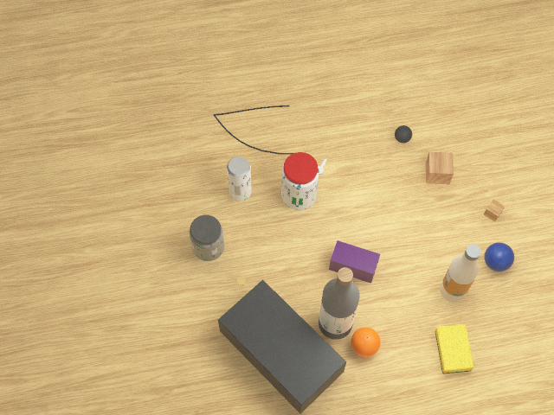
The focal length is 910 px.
Looking through the camera, pixel (392, 203) is about 2.16 m away.
The estimated distance from the ball located at (499, 257) to pixel (285, 179) is 0.51 m.
The estimated distance from the cube located at (493, 210) to the box located at (281, 346) is 0.60 m.
The real-world distance between pixel (44, 231) and pixel (495, 96) is approximately 1.15 m.
